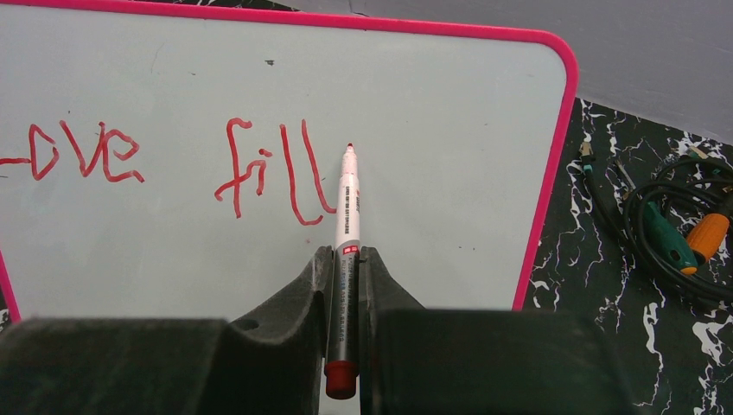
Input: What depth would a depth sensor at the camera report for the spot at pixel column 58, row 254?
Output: 9.5 inches.
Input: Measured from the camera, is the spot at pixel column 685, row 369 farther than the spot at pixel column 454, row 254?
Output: Yes.
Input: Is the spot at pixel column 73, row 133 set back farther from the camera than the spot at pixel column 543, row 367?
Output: Yes.
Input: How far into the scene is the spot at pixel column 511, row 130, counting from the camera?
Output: 8.0 inches.
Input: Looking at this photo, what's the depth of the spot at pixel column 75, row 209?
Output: 9.1 inches.
